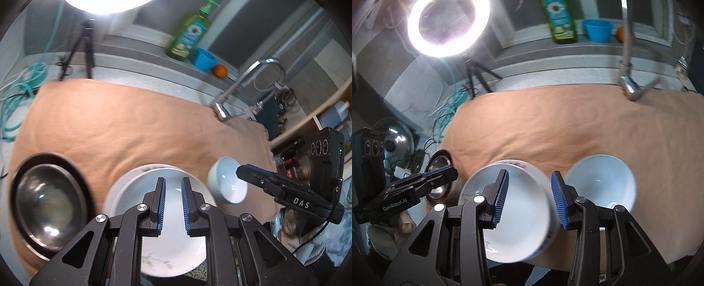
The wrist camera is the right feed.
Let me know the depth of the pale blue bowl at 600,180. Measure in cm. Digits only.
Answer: 17.2
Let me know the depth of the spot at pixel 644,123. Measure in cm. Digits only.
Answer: 20.2
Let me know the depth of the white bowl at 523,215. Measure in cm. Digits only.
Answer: 20.3
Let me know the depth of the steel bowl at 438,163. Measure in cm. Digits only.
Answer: 29.0
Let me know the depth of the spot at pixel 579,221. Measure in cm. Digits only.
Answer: 6.3
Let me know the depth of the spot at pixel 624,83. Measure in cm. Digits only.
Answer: 23.9
